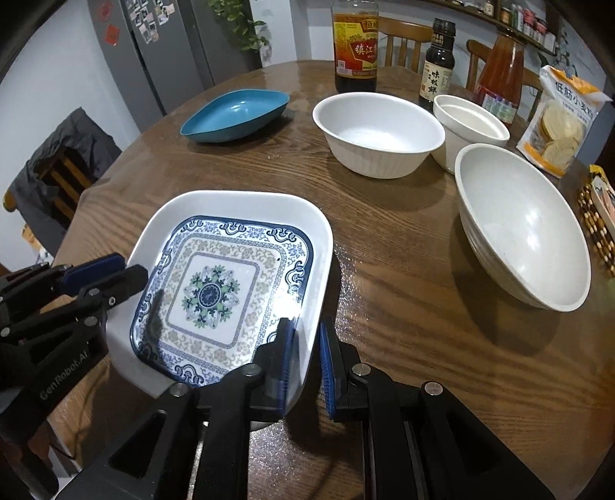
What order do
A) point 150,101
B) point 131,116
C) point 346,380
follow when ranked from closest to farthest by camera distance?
point 346,380
point 150,101
point 131,116

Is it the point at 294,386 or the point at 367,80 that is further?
the point at 367,80

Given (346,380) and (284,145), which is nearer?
(346,380)

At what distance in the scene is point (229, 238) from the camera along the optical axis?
0.163 meters

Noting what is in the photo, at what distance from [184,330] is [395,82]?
0.499 meters

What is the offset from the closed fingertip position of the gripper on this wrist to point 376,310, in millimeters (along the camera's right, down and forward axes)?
(44, -7, 13)

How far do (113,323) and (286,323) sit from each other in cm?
13.0

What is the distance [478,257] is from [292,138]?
0.718 ft

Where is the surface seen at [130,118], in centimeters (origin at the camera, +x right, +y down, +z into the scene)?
(-127.4, -105.6, 112.9)

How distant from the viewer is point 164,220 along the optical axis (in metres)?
0.167

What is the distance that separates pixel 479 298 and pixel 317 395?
0.429 ft

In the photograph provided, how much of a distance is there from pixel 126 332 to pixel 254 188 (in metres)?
0.163

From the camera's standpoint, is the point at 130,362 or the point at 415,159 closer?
the point at 130,362

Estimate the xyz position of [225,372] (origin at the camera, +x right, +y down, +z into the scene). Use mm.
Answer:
(-47, 64, 123)

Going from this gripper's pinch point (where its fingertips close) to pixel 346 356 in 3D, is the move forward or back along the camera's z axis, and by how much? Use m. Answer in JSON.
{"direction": "back", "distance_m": 0.044}

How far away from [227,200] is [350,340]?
13.0 cm

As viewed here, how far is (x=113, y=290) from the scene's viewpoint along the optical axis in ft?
0.338

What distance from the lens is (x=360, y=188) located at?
0.192 meters

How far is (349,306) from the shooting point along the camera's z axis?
5.71 inches

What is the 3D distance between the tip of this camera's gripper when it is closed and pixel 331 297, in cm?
2.9

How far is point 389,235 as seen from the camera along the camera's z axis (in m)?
0.168

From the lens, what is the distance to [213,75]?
0.828m

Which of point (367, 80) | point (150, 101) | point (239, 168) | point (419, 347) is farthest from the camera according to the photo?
point (150, 101)

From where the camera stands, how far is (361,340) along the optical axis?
13.4 centimetres

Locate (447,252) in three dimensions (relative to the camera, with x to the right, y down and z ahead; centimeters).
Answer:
(10.7, -0.8, 15.7)

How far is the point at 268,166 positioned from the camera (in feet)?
0.710

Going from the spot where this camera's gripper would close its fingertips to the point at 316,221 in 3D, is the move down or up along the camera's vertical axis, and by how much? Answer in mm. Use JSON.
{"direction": "up", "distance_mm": 62}
